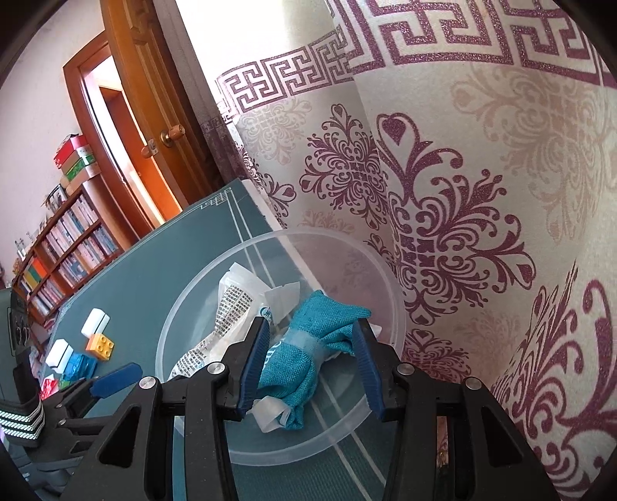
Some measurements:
The real-world distance between the spot at x=309, y=113 and the spot at x=423, y=395 is approximately 0.245 meters.
The camera is separated from the spot at x=382, y=429 by 0.123 meters.
The spot at x=359, y=105 is at a depth of 0.165 meters.
